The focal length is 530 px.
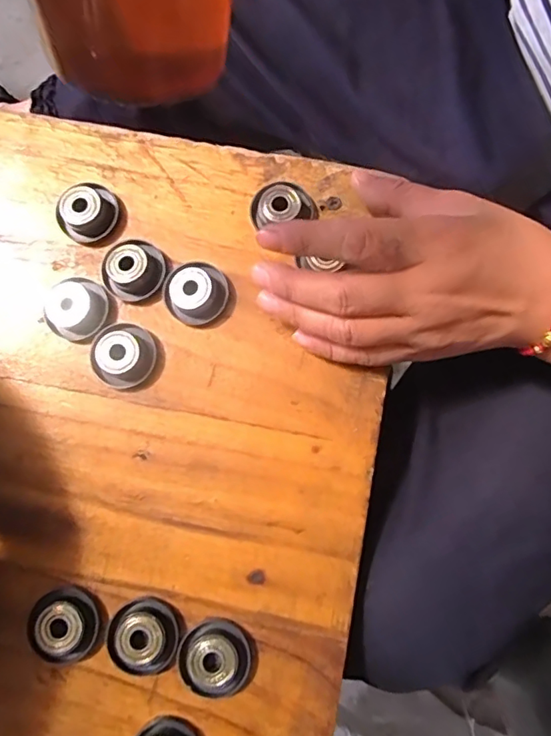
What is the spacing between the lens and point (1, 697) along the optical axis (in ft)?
0.855

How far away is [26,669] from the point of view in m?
0.261

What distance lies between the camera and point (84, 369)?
0.277m

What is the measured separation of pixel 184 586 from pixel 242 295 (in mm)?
146

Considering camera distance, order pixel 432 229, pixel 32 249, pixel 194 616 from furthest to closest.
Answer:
pixel 32 249 > pixel 194 616 > pixel 432 229

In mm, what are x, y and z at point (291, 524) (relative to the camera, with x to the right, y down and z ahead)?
(8, 76, 262)

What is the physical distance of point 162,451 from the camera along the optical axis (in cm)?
27.1

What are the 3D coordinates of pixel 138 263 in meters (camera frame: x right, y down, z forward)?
(-0.069, -0.053, 0.267)

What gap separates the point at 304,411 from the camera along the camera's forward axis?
269 mm

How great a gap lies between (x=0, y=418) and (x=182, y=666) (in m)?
0.149

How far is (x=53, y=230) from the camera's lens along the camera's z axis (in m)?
0.289

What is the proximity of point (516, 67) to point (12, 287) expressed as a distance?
1.337ft

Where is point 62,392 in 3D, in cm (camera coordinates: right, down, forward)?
(-10.9, 1.2, 27.7)

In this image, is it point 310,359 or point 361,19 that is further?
point 361,19

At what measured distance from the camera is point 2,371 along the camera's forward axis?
27.9 centimetres

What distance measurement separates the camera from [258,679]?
25.5 centimetres

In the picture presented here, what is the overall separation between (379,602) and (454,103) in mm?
387

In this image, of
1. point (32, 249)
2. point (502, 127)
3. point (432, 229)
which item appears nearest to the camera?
point (432, 229)

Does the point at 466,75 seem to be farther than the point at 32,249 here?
Yes

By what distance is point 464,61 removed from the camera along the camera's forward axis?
0.421 meters

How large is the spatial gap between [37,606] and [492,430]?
248mm

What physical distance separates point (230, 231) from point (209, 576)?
17.5 centimetres

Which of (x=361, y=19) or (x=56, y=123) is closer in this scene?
(x=56, y=123)
